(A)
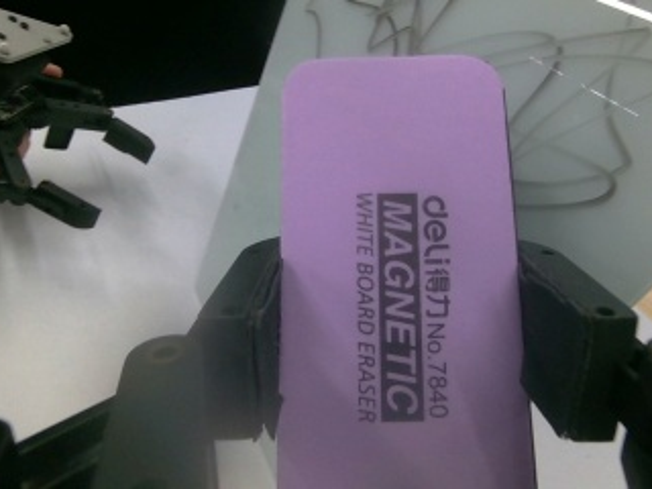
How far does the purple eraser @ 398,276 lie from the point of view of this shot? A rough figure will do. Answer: 9 cm.
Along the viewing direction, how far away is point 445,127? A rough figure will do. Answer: 9 cm.
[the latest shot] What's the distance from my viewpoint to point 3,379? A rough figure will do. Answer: 29 cm.
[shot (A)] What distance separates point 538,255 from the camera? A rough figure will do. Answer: 9 cm.
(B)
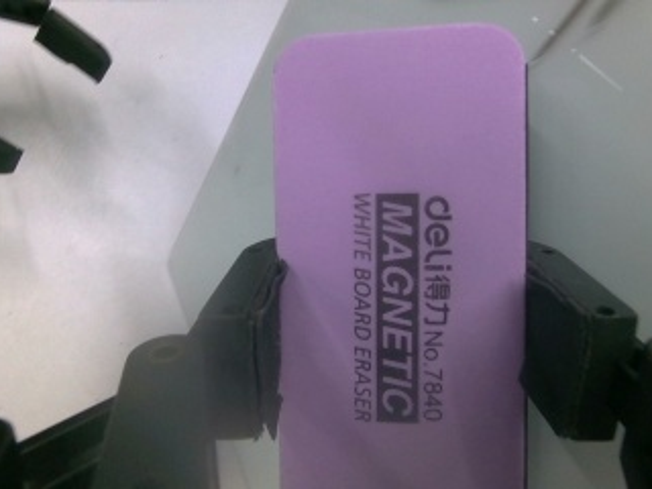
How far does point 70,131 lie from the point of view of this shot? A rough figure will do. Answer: 31 cm.
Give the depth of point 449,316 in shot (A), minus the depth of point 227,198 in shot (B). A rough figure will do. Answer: -12 cm.
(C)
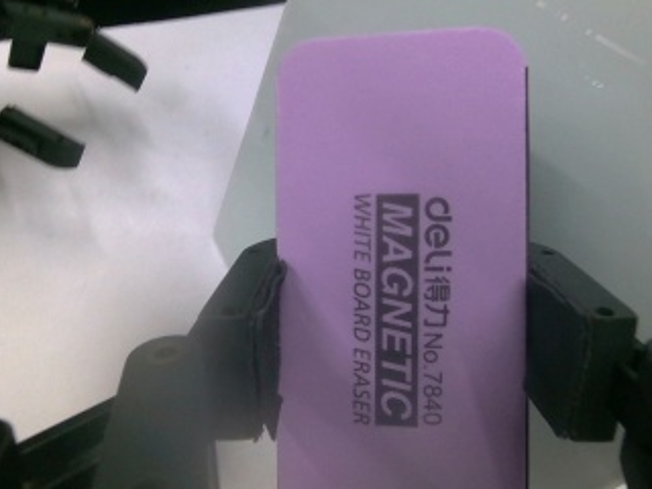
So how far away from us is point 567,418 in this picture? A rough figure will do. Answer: 7 cm.
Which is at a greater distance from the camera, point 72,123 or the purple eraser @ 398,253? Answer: Point 72,123.
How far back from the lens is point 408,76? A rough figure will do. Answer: 8 cm.
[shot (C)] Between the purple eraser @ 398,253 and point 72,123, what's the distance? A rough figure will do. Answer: 35 cm.
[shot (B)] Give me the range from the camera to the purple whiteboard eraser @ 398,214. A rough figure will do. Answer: 9 cm.
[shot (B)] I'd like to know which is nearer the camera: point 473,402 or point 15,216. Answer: Point 473,402.
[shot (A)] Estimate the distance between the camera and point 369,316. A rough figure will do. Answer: 9 cm.
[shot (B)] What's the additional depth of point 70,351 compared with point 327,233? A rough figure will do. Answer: 14 cm.
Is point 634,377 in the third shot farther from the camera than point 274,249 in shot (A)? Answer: No.
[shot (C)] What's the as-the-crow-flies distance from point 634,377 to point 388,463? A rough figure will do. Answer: 5 cm.
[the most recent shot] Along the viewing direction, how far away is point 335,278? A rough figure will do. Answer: 9 cm.
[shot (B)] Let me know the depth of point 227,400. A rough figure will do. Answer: 7 cm.
